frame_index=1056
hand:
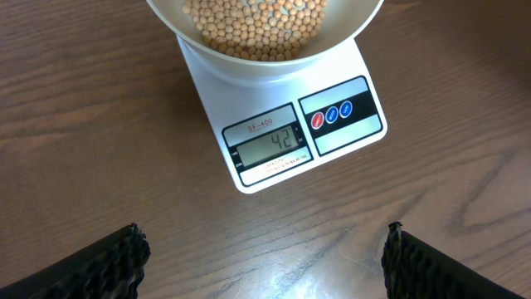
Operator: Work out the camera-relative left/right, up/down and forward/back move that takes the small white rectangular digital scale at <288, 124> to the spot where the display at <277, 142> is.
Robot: left by 1.0 cm, down by 1.5 cm and back by 0.1 cm
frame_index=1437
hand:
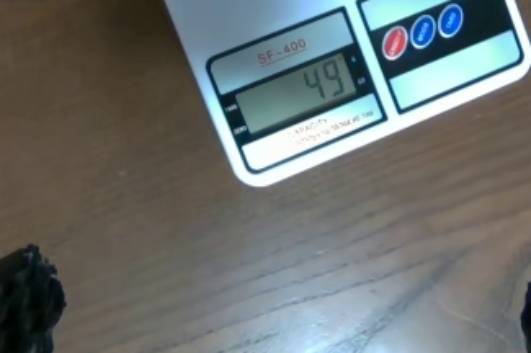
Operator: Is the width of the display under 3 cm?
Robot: yep
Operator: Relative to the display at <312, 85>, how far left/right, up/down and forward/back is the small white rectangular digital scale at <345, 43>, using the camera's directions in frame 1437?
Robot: right by 1.5 cm, up by 2.0 cm and forward by 0.2 cm
